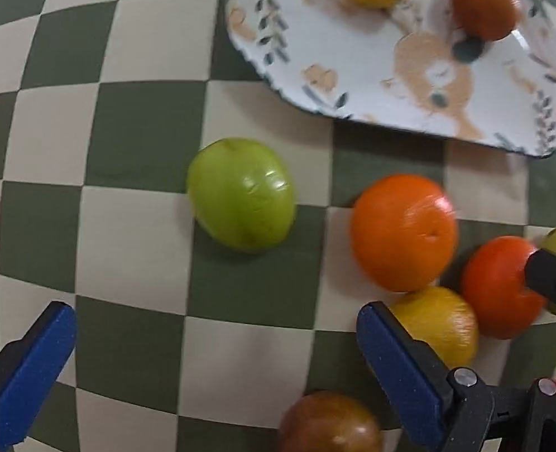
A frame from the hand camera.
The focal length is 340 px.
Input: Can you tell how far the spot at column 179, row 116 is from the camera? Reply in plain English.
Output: From the lens, the spot at column 179, row 116 is about 19.9 cm away.
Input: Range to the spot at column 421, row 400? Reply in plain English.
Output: The spot at column 421, row 400 has a depth from the camera of 7.4 cm.
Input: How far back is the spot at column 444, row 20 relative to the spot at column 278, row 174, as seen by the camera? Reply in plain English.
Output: Seen from the camera, the spot at column 444, row 20 lies further off than the spot at column 278, row 174 by about 3.8 cm.
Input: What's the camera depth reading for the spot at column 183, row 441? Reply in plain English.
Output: The estimated depth of the spot at column 183, row 441 from the camera is 19.8 cm.
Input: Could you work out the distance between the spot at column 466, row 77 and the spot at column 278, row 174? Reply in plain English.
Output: As the crow flies, the spot at column 466, row 77 to the spot at column 278, row 174 is 16.0 cm.
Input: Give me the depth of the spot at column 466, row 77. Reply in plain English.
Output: Relative to the camera, the spot at column 466, row 77 sits at a depth of 19.7 cm.
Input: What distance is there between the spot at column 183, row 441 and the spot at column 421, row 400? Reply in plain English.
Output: The 3D distance between the spot at column 183, row 441 and the spot at column 421, row 400 comes to 19.1 cm.
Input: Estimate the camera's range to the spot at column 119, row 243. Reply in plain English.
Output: The spot at column 119, row 243 lies at roughly 19.8 cm from the camera.
